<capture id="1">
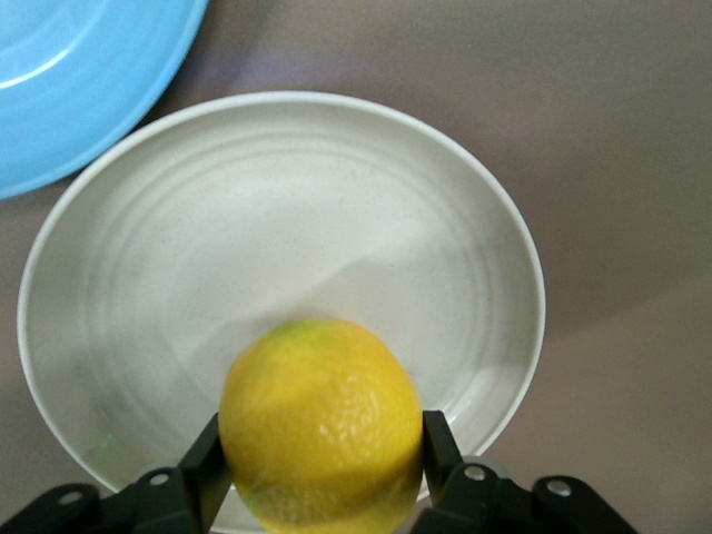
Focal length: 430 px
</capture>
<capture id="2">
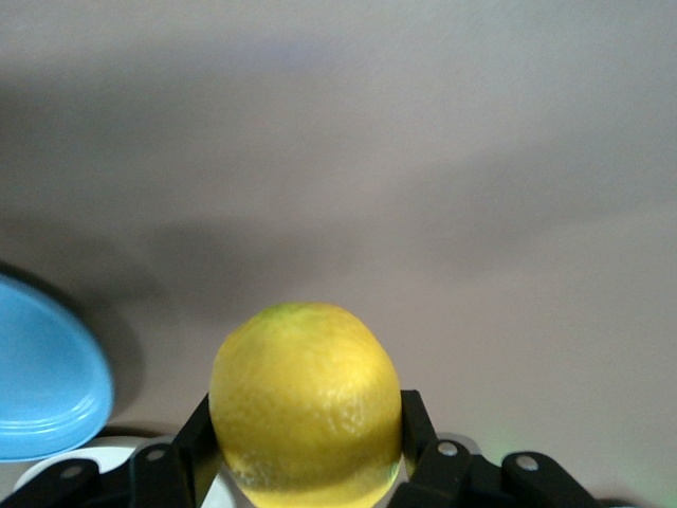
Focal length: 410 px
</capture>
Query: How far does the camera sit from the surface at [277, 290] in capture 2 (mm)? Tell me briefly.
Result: About 297 millimeters.
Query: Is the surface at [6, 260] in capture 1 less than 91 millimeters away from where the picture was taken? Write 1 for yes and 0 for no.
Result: 0
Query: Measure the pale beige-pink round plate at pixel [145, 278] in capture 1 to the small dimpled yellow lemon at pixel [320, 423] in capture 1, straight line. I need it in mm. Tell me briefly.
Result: Straight line: 100 millimeters.
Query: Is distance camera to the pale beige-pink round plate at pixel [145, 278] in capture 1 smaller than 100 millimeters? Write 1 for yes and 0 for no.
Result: 0
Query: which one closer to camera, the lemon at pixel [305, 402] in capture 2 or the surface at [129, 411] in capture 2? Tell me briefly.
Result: Looks like the lemon at pixel [305, 402] in capture 2.
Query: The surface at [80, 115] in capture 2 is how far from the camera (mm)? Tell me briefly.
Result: About 227 millimeters from the camera.
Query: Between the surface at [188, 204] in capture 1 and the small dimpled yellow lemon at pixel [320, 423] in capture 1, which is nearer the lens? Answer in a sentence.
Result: The small dimpled yellow lemon at pixel [320, 423] in capture 1 is closer.
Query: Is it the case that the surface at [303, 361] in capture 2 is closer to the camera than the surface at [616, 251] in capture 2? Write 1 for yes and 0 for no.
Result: 1
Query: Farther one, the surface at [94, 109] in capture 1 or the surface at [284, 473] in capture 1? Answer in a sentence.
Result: The surface at [94, 109] in capture 1, it's more distant.
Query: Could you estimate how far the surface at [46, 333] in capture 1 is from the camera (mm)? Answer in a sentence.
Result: The surface at [46, 333] in capture 1 sits about 159 millimeters away.
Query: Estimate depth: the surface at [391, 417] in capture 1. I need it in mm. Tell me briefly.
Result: Looks like 128 millimeters.
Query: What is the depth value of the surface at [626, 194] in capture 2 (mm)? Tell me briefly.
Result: Somewhere near 268 millimeters.
